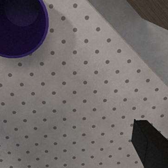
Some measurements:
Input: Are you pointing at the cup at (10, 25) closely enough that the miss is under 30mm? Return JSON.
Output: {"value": false}
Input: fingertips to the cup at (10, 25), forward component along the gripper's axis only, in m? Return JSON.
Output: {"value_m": 0.250}
